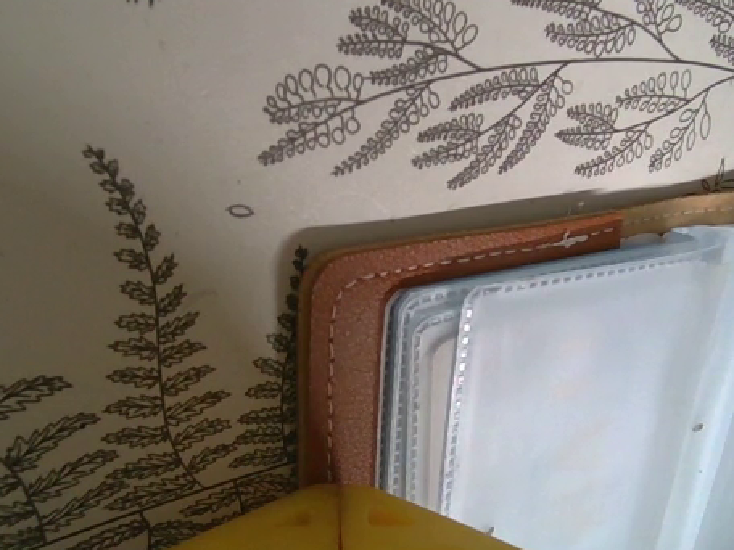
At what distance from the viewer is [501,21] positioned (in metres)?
0.087

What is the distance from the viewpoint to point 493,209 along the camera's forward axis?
0.097 metres

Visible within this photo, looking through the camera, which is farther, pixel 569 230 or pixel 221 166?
pixel 569 230

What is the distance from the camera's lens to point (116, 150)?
0.216ft

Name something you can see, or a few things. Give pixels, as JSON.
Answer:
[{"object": "clear plastic sleeves", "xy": [612, 383]}]

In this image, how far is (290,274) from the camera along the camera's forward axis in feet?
0.269

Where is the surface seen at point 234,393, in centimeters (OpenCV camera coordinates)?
(-1.8, 1.6, 8.4)

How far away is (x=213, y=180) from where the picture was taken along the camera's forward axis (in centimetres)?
7.3

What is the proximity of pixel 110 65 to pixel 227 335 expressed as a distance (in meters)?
0.035

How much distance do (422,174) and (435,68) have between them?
0.55 inches

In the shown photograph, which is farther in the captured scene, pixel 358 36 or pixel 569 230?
pixel 569 230

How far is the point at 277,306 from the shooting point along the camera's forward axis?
8.3 cm

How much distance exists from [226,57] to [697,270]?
0.300ft

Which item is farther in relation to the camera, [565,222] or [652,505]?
[652,505]

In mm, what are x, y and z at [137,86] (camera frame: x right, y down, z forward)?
(-24, -20, 65)

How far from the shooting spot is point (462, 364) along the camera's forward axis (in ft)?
0.308

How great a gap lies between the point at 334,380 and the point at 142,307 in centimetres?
2.8

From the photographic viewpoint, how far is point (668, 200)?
0.378 feet
